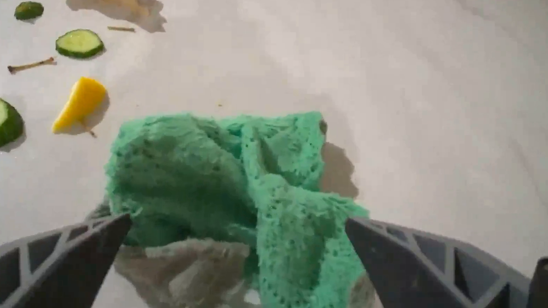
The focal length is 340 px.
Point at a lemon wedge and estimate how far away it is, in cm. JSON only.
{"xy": [88, 92], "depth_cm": 18.1}
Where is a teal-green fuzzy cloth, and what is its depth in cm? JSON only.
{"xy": [193, 179], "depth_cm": 12.8}
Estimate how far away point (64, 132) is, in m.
0.172
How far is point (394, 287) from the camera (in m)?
0.084
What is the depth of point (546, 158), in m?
0.213
